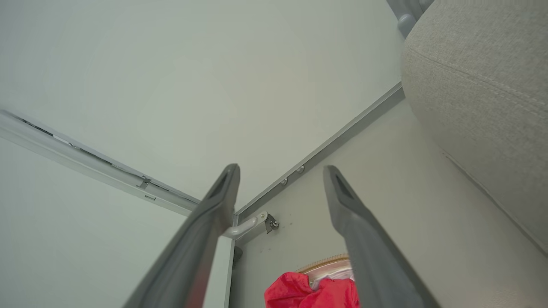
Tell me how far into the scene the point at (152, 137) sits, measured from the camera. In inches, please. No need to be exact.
Estimated at 28 inches.
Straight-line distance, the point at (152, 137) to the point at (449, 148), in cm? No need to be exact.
Around 81 centimeters.
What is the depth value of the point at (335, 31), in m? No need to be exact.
0.55 meters from the camera.
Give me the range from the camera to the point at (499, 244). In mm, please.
About 356 millimeters from the camera.
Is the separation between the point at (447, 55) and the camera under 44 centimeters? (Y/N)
Y
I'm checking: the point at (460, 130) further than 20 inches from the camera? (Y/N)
N
